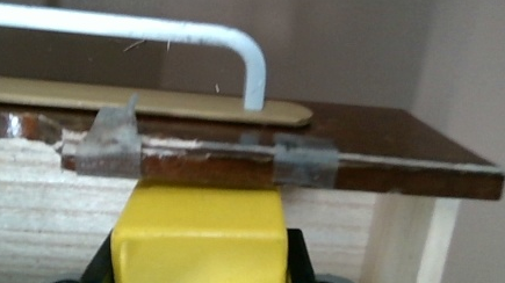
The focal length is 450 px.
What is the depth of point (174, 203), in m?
0.139
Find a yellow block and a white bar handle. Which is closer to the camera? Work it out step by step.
Yellow block: at (197, 253), depth: about 12.7 cm
White bar handle: at (9, 15), depth: about 15.4 cm
Comparison: 12.7 < 15.4
Closer to the camera: yellow block
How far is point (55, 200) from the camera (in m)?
0.219
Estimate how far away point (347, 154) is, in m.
0.143
